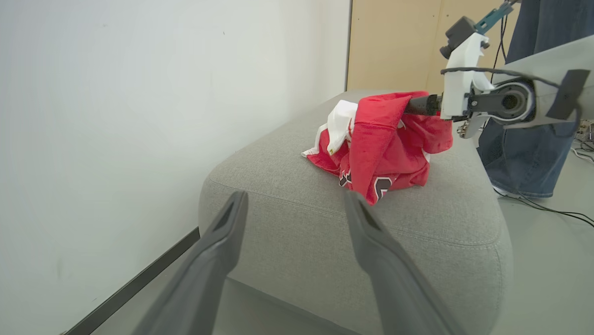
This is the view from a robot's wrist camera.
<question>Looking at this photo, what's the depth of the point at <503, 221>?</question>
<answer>33.7 cm.</answer>
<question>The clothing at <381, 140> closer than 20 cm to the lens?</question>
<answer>No.</answer>
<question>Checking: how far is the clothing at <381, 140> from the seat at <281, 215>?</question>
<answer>19.7 cm.</answer>
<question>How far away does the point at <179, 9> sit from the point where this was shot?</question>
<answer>58.0 cm.</answer>
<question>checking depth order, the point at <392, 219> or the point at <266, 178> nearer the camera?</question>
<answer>The point at <392, 219>.</answer>
